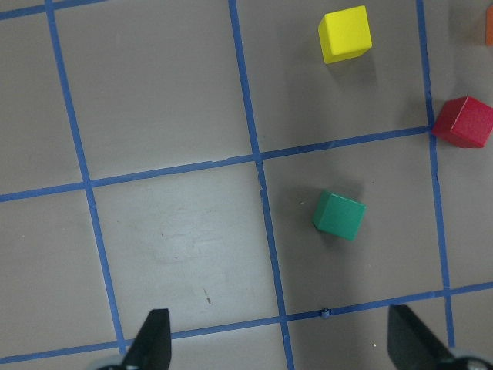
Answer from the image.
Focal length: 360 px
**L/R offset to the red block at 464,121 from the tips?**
right 25.6 centimetres

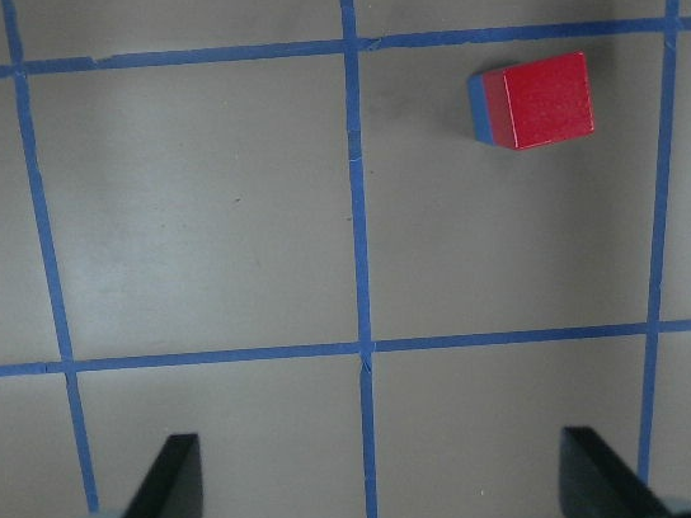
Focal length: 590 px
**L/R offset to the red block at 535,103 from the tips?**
right 11.0 centimetres

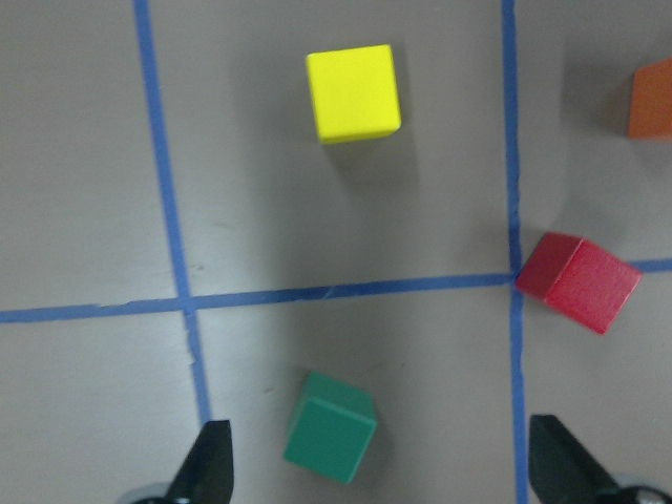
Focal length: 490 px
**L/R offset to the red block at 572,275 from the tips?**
right 14.2 centimetres

